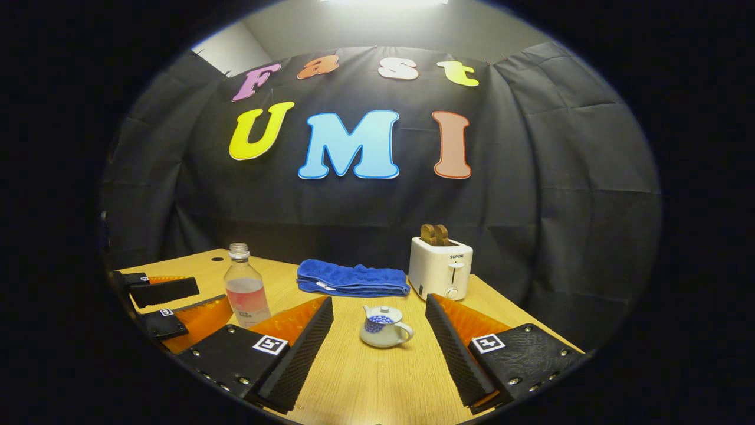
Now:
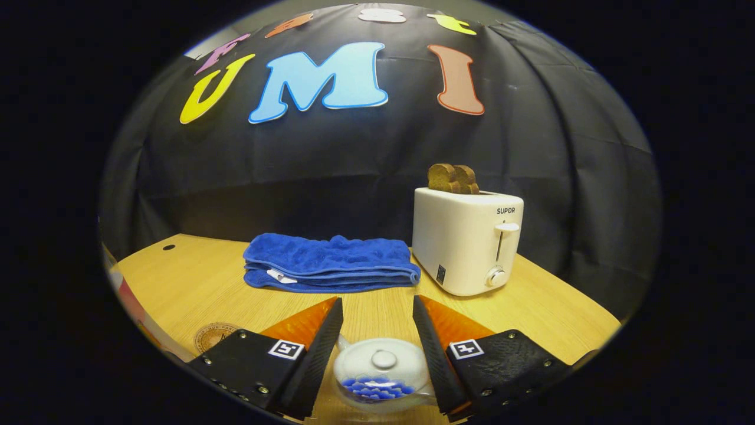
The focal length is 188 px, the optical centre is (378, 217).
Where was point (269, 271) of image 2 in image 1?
[317, 283]
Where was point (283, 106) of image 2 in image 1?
[325, 169]
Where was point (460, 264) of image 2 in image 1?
[430, 284]
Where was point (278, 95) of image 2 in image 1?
[320, 157]
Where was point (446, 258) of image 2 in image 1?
[423, 281]
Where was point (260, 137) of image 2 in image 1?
[308, 190]
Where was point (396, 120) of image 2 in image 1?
[404, 186]
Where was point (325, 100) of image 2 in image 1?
[356, 170]
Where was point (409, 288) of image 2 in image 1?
[402, 297]
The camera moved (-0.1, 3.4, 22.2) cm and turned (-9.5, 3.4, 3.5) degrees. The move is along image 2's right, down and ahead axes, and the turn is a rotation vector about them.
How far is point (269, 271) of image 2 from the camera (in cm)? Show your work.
Same point in image 1: (317, 283)
Lens distortion: too large to triangulate
Depth by eye ≈ 26.6 cm
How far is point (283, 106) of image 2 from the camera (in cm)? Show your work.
Same point in image 1: (325, 169)
Lens distortion: too large to triangulate
Depth by eye ≈ 33.6 cm
